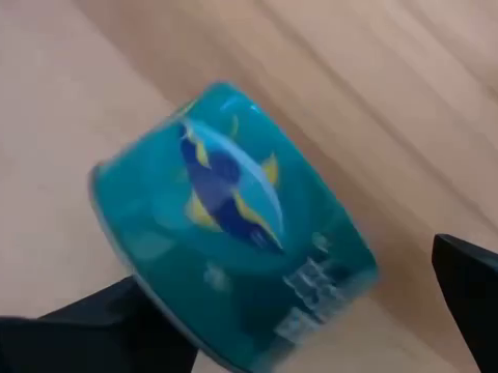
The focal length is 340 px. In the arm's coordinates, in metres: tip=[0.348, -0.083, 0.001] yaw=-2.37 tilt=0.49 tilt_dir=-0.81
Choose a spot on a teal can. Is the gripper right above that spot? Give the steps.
Teal can: at (230, 228)
Spot straight below the gripper: (329, 245)
Gap right in the picture ≈ -0.024 m
Gap up in the picture ≈ 0.005 m
Picture right, in the arm's axes = (cos(yaw), sin(yaw)) = (cos(-2.37), sin(-2.37)) = (-0.717, -0.697)
Picture up, in the arm's axes = (-sin(yaw), cos(yaw)) = (0.697, -0.717)
Move = gap right × picture right + gap up × picture up = -0.024 × (-0.717, -0.697) + 0.005 × (0.697, -0.717) = (0.021, 0.013) m
Target = tip + move = (0.348, -0.083) + (0.021, 0.013) = (0.369, -0.070) m
Distance to move = √(0.021² + 0.013²) = 0.025 m
Lined up (within 0.02 m)? 0.025 ≥ 0.02, so no
